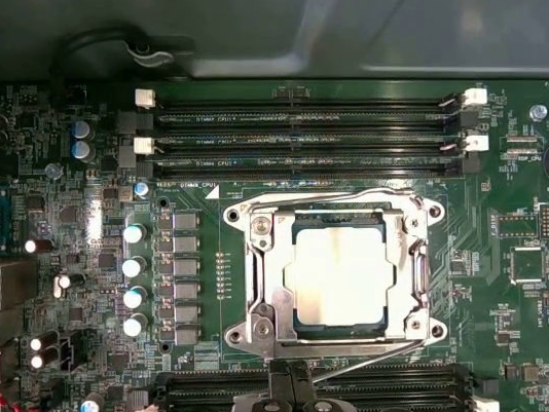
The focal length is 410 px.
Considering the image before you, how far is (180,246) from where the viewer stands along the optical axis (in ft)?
0.584

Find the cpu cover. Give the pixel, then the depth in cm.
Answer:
(413, 268), 18.6 cm

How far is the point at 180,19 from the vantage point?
14.3 centimetres

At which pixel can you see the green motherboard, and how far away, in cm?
[507, 310], 19.4 cm

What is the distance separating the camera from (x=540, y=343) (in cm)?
19.5

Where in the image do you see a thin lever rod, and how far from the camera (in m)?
(358,365), 0.186 m

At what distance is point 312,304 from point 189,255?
0.059 meters

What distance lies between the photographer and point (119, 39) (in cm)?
14.8

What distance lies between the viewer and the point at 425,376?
0.613 ft

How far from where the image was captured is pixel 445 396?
0.609 feet

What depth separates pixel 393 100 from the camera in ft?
0.627

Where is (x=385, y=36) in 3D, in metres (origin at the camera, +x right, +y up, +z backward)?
(0.041, 0.064, -0.155)

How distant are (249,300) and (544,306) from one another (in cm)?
14.0

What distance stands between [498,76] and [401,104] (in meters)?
0.050

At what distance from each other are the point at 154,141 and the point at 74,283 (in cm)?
7.1

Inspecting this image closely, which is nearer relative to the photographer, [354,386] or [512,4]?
[512,4]

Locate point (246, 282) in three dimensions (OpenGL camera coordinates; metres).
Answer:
(-0.013, -0.034, -0.182)

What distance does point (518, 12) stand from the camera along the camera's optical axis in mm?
139

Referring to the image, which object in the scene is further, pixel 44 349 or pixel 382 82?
pixel 382 82
